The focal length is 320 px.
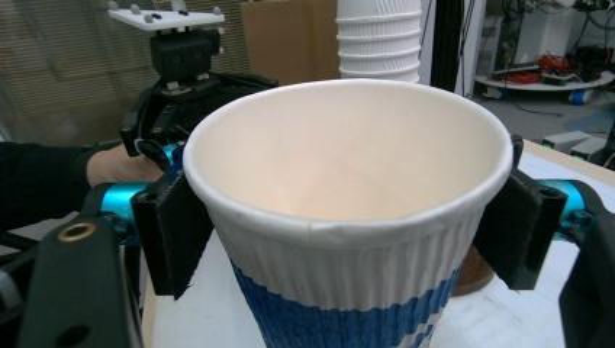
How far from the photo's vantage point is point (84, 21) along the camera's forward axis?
2.02 meters

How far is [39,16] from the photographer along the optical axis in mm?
1930

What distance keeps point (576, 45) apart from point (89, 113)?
13.403ft

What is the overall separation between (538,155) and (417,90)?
46.3cm

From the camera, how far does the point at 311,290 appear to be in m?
0.06

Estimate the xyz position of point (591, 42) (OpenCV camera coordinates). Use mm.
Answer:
(2460, -1135, 2723)

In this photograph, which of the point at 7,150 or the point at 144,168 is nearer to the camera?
the point at 144,168

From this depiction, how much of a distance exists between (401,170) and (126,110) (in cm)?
267.3

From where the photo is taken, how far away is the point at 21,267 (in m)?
0.06

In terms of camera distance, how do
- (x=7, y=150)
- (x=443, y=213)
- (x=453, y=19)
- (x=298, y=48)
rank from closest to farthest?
(x=443, y=213)
(x=7, y=150)
(x=453, y=19)
(x=298, y=48)

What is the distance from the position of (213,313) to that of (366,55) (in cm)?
26.0

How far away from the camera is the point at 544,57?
7.973 feet

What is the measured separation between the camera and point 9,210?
0.34 m

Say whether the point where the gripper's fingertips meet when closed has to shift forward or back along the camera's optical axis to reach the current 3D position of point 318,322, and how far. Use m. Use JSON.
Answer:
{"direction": "back", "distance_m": 0.045}

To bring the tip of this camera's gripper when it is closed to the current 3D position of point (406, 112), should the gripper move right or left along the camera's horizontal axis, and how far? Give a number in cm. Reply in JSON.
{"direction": "right", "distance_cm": 2.2}

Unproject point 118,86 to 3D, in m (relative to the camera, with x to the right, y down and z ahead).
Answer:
(-1.349, -0.622, 2.231)

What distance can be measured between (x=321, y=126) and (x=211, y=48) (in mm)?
196

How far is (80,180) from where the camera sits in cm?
31.0

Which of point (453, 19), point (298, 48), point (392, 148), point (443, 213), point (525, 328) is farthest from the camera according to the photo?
point (298, 48)

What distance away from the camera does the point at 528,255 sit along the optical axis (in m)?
0.07

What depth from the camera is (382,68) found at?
28.2 centimetres

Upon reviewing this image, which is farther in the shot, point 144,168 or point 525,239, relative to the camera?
point 144,168

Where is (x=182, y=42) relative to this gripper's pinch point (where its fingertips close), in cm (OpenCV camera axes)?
(-10.5, -10.7, 12.8)

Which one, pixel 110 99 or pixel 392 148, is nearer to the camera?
pixel 392 148

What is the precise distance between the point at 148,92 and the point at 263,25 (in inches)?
65.33

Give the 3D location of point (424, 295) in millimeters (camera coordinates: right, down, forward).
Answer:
(25, 26, 66)

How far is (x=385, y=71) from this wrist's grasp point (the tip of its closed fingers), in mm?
204
